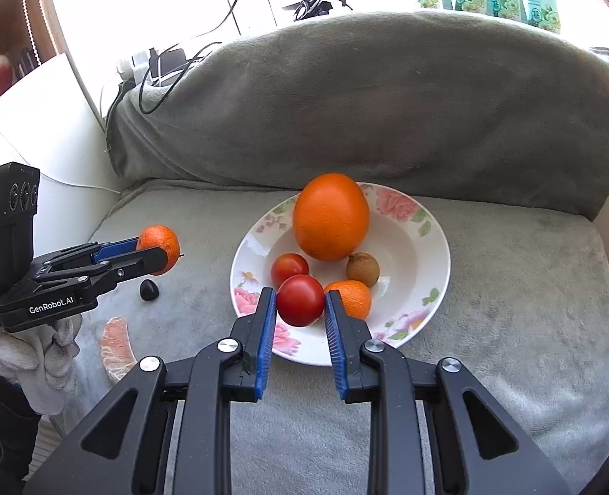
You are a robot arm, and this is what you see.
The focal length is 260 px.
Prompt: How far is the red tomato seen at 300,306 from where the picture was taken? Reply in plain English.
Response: 0.110 metres from the camera.

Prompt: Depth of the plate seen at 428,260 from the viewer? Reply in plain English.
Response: Close to 0.185 metres.

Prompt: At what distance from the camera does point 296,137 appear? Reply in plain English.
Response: It's roughly 0.255 metres from the lens.

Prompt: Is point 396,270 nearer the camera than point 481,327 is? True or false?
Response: false

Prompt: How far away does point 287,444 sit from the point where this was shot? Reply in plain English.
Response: Estimated at 0.139 metres.

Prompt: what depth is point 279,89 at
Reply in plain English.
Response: 0.209 metres from the camera.

